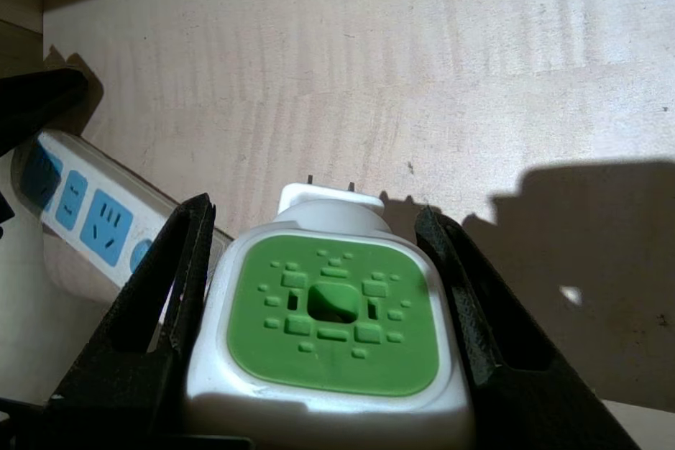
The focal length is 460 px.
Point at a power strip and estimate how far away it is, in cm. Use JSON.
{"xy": [105, 210], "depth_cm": 27.7}
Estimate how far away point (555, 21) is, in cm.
17.7
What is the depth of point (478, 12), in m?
0.19
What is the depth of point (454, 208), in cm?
19.7
